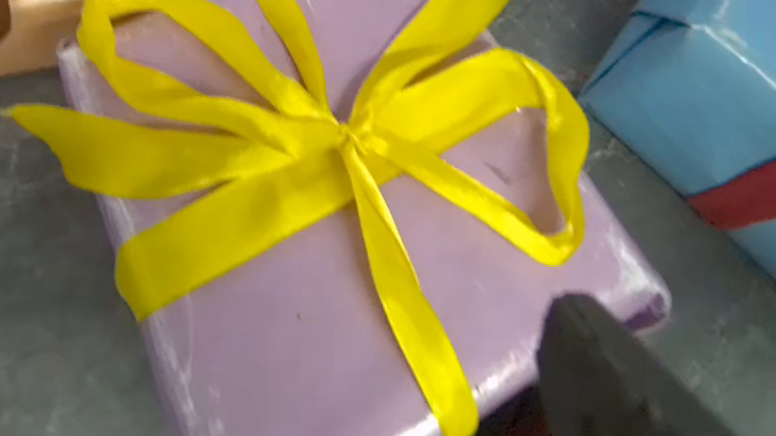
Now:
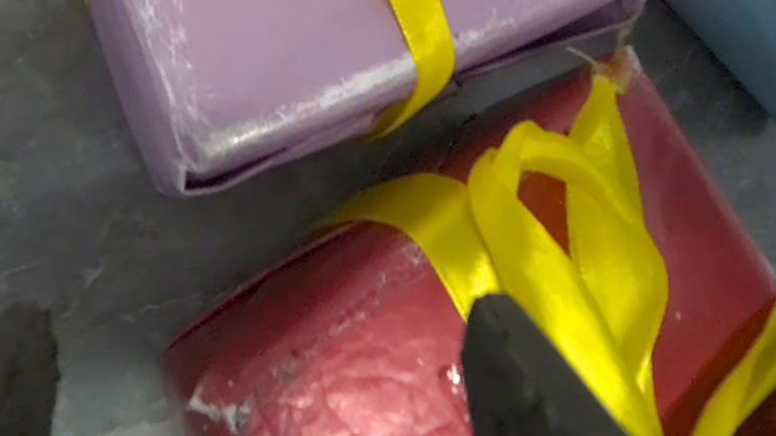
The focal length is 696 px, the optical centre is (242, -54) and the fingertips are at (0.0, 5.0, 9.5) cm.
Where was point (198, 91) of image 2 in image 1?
out of view
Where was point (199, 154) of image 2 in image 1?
out of view
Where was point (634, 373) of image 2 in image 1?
out of view
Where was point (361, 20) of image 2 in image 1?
[382, 382]
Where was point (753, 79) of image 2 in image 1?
out of view
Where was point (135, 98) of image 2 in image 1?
out of view
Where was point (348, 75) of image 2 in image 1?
out of view
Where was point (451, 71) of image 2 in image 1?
[476, 421]
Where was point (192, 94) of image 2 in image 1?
out of view
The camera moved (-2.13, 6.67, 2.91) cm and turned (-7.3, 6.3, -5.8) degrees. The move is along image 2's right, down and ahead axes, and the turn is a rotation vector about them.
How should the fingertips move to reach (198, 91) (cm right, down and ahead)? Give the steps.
In image 1: out of view, so can't triangulate
Estimated depth ≈ 14.7 cm
Right of the camera ≈ -0.9 cm
Down from the camera ≈ 2.9 cm
Offset = (right, down, depth) - fingertips = (-0.9, 2.9, 14.7) - (0.0, 5.0, 9.5) = (-0.9, -2.1, 5.2) cm
Between the fingers? no
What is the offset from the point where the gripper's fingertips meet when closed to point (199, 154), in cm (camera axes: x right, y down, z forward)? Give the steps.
In image 1: out of view, so can't triangulate
Estimated depth ≈ 14.3 cm
Right of the camera ≈ -0.9 cm
Down from the camera ≈ 4.0 cm
Offset = (right, down, depth) - fingertips = (-0.9, 4.0, 14.3) - (0.0, 5.0, 9.5) = (-0.9, -1.0, 4.8) cm
Between the fingers? no
